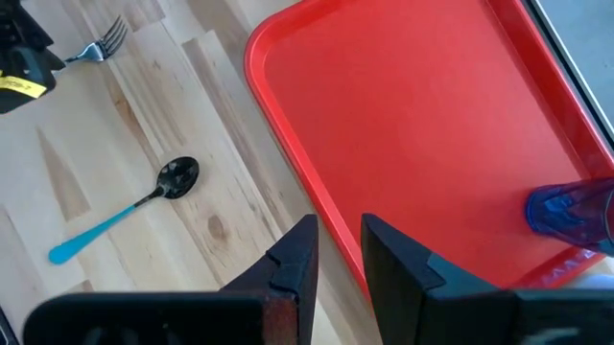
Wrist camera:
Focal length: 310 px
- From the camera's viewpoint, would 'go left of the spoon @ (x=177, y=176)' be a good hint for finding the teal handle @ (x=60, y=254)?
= yes
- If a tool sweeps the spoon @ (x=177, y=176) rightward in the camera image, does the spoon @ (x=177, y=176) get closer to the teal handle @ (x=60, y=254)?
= no
